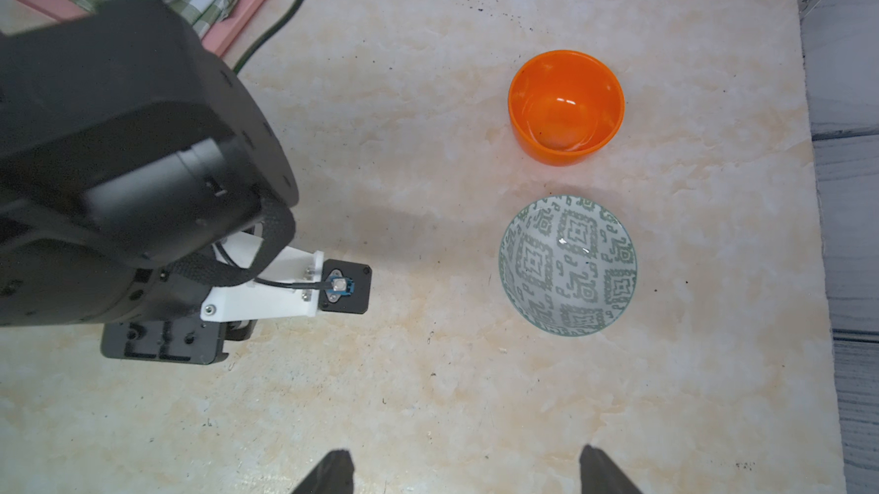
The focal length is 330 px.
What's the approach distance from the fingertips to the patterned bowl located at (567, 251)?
23 cm
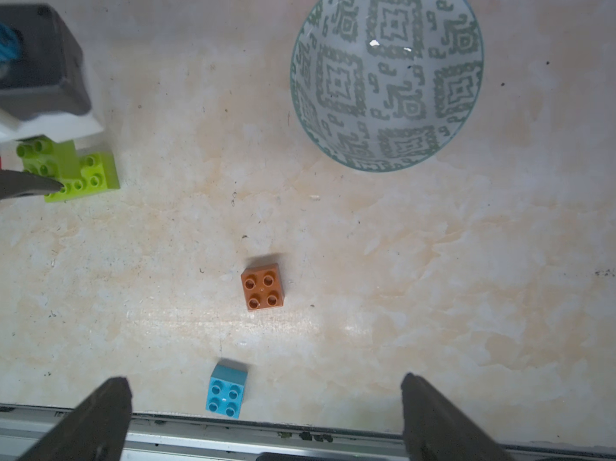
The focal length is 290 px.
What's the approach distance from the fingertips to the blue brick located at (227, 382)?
11 cm
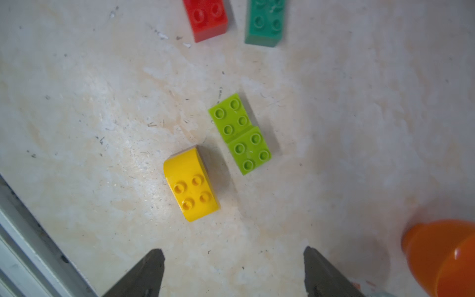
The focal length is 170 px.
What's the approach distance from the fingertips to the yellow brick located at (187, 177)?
6 cm
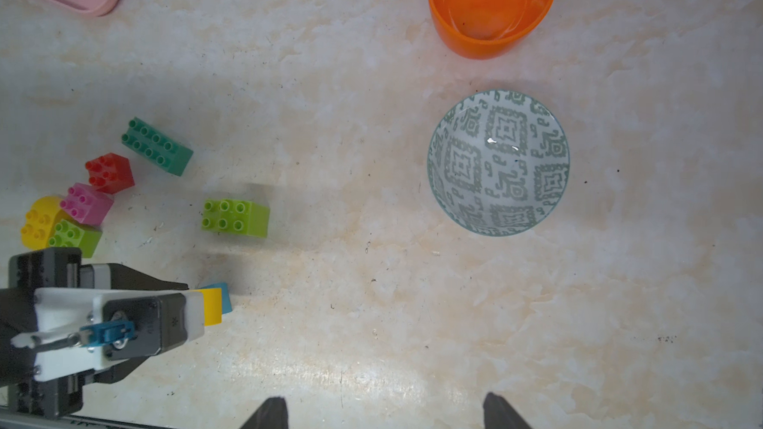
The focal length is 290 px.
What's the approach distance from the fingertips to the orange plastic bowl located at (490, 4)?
28 cm
